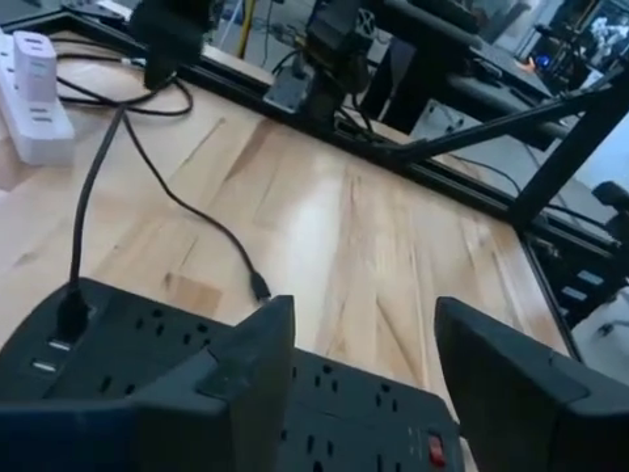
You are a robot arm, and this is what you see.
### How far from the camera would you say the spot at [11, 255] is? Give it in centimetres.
30.3 centimetres

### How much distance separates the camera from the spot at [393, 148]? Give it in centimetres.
64.6 centimetres

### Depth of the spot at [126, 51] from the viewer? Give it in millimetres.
596 millimetres

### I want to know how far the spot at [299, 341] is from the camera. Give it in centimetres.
34.2 centimetres

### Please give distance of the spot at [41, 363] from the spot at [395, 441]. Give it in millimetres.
217 millimetres

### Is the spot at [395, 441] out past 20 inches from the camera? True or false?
false

